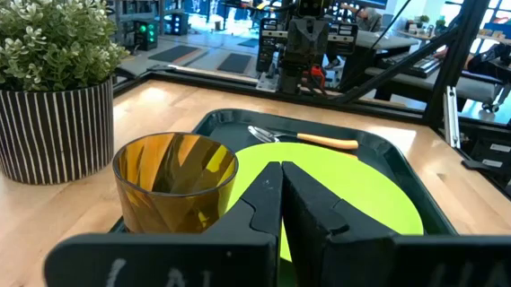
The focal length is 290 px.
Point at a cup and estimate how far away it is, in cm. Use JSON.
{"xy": [175, 179], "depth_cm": 26.3}
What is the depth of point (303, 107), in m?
0.752
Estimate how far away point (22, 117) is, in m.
0.309
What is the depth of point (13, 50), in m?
0.276
